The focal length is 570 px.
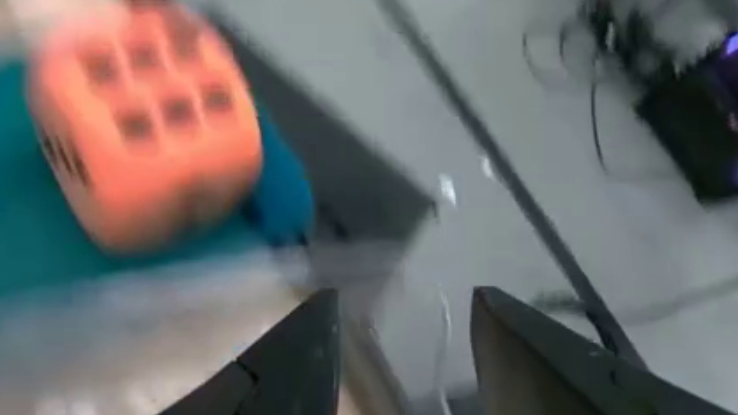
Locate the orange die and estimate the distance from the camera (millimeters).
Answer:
[143,122], 229 millimeters

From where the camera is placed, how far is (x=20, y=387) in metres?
0.241

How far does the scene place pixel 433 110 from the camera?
1.672 metres

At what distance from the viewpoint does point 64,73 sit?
0.741ft

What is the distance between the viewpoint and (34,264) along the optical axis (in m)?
0.265

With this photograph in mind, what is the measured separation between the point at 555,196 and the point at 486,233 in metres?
0.322

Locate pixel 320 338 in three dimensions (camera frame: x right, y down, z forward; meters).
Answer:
(-0.007, 0.019, 0.081)

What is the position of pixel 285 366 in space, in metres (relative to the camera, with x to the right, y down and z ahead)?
(-0.011, 0.020, 0.071)

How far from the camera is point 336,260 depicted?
1.083ft

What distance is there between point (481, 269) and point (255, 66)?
1199 millimetres

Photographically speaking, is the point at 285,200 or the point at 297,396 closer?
the point at 297,396

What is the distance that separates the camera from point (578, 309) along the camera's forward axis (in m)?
1.549

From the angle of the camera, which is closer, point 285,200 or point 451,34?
point 285,200

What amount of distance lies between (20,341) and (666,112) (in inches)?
86.97

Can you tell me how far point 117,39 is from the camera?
24.1 cm

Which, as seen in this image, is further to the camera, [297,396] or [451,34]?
[451,34]

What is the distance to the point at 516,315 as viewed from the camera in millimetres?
90

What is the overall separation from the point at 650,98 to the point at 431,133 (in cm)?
97.2
